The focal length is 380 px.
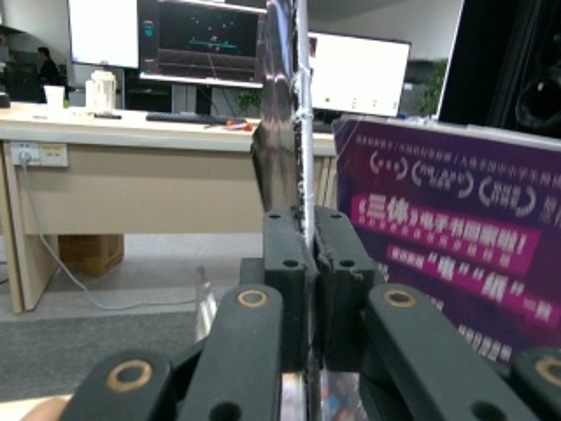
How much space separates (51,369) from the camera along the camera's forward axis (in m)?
1.20

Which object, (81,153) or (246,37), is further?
(246,37)

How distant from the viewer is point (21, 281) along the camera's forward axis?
1.39 m

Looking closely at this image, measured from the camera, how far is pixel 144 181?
4.566ft

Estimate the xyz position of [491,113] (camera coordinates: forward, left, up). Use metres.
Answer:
(1.293, -0.712, 0.328)

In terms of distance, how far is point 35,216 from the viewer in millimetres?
1332

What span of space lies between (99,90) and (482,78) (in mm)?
1428

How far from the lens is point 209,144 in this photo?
139.3 cm

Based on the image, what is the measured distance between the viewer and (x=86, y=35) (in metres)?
3.76

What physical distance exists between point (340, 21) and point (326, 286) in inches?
233.23

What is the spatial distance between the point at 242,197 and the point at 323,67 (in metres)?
0.76

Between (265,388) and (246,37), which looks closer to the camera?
(265,388)

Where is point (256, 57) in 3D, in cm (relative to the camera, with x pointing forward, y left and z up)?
(178.1, 11.2, 72.1)

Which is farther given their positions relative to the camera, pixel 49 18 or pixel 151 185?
pixel 49 18

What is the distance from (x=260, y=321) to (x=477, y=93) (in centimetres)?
145.0

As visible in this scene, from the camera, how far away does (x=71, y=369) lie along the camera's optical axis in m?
1.21

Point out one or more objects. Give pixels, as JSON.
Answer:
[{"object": "magazine", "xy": [286, 132]}]

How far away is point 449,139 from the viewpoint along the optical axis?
219 mm
